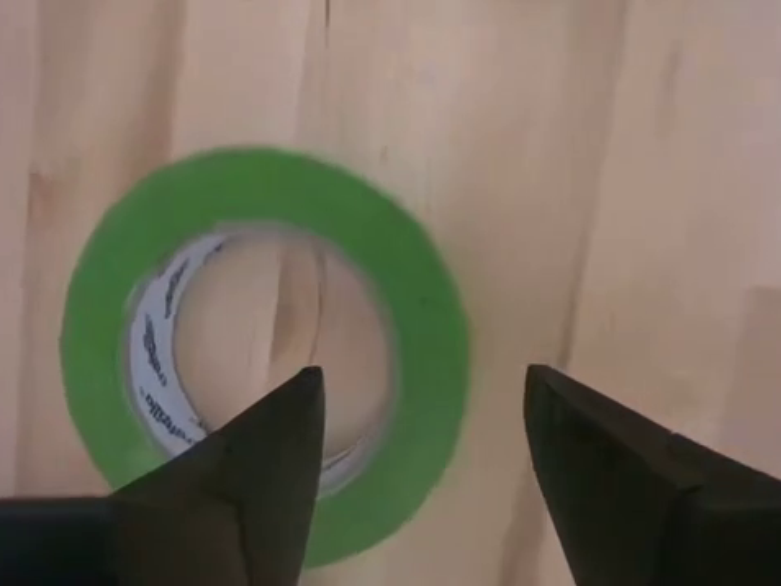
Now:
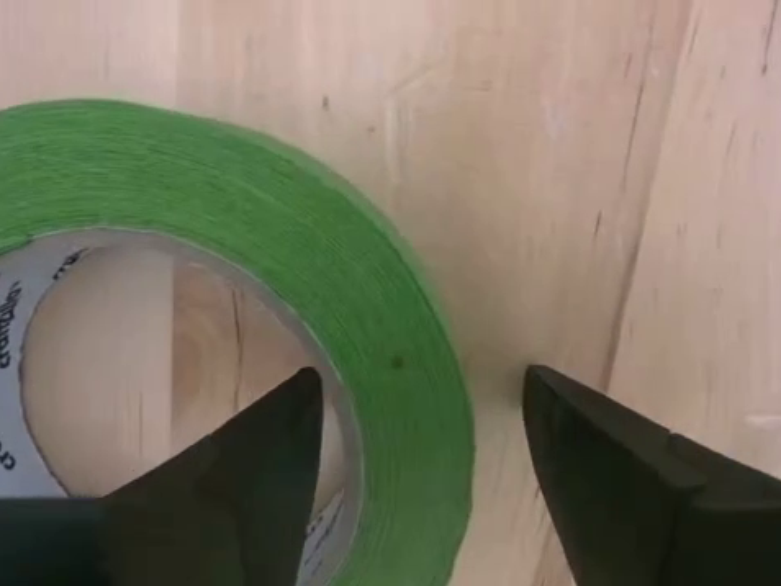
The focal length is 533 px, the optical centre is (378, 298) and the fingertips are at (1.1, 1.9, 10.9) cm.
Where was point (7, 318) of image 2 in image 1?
[175, 283]
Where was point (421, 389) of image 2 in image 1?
[438, 318]
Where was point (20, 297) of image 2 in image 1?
[185, 269]
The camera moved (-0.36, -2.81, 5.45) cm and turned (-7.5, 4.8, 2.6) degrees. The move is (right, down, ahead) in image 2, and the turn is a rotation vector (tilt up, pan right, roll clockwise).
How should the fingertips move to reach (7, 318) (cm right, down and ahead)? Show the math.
In image 1: (175, 283)
Lens distortion: small
Corrected for the turn = (175, 283) rotated by (7.5, -4.8, -2.6) degrees = (117, 221)
Parallax in x = 117 - 7 = 110 px
Pixels from centre = 117 - 378 = -261 px
Depth = (focal length · move right - pixels from centre · move ahead) / parallax = (533 · (-0.36) - (-261) · 5.45) / 110 = (-191.88 - (-1422.45)) / 110 = 1230.57 / 110 = 11.2 cm
Right of the camera = (x - centre x) · depth / focal length = (7 - 378) · 11.2 / 533 = -7.8 cm
Down from the camera = (y - centre y) · depth / focal length = (318 - 298) · 11.2 / 533 = 0.4 cm
From the fingertips = (right, down, depth) - fingertips = (-7.8, 0.4, 11.2) - (1.1, 1.9, 10.9) = (-8.9, -1.5, 0.3) cm
Would closing now pinch that exact spot? no
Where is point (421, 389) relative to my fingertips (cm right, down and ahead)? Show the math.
In image 1: (438, 318)
Lens distortion: small
Corrected for the turn = (438, 318) rotated by (7.5, -4.8, -2.6) degrees = (392, 246)
Parallax in y = 246 - 389 = -143 px
Pixels from centre = 246 - 298 = -52 px
Depth = (focal length · move down - pixels from centre · move ahead) / parallax = (533 · (-2.81) - (-52) · 5.45) / (-143) = (-1497.73 - (-283.4)) / (-143) = -1214.33 / (-143) = 8.5 cm
Right of the camera = (x - centre x) · depth / focal length = (421 - 378) · 8.5 / 533 = 0.7 cm
Down from the camera = (y - centre y) · depth / focal length = (389 - 298) · 8.5 / 533 = 1.5 cm
From the fingertips = (right, down, depth) - fingertips = (0.7, 1.5, 8.5) - (1.1, 1.9, 10.9) = (-0.4, -0.4, -2.4) cm
Would closing now pinch that exact spot? maybe
